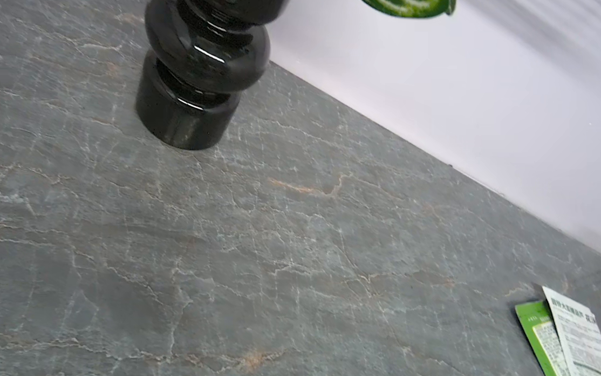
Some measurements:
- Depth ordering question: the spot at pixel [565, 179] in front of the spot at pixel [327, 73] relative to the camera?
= No.
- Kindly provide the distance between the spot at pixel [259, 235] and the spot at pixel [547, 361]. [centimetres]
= 36.6
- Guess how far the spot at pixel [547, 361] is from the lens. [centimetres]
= 44.7
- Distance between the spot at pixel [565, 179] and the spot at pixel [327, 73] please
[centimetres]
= 41.3
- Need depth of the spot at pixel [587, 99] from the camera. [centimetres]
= 55.6
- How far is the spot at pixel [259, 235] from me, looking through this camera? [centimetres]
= 32.6
